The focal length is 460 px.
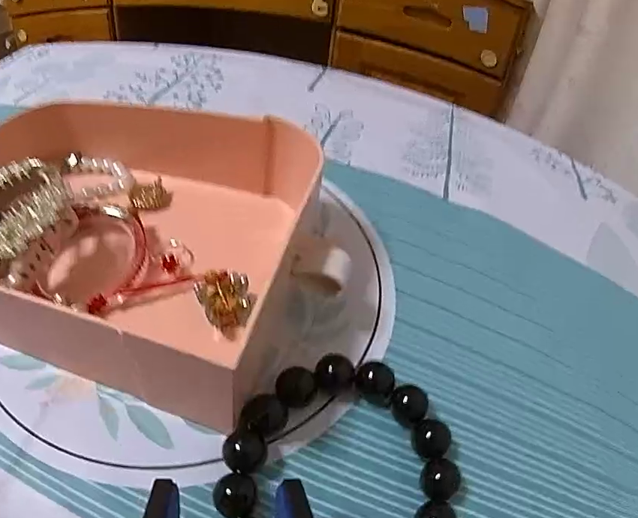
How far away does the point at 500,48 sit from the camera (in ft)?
2.52

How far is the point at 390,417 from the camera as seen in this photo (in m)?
0.17

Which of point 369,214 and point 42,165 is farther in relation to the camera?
point 369,214

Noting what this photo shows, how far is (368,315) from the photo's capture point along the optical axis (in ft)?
0.65

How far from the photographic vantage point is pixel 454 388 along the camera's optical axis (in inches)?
7.09

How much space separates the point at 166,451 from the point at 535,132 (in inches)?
24.30

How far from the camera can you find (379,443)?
0.16m

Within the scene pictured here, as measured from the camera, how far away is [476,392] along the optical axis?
0.18 metres

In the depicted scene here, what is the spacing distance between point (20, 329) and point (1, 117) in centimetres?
25.5

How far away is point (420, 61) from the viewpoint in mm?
837

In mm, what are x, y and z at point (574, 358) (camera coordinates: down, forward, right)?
(41, 204, 132)

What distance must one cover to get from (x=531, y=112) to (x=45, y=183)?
71.3 centimetres

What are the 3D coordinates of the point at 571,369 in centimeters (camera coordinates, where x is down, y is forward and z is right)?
(4.5, 19.9, 12.7)

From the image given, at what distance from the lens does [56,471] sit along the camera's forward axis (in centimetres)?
12.8

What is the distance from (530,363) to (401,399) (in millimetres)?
79

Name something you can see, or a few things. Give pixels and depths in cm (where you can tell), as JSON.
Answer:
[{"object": "pink box", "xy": [45, 326], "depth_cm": 13.3}, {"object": "gold charm", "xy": [225, 296], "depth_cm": 18.6}, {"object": "black bead bracelet", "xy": [439, 480]}, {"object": "sparkling silver bracelet", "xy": [7, 210]}]

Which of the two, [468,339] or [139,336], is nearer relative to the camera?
[139,336]
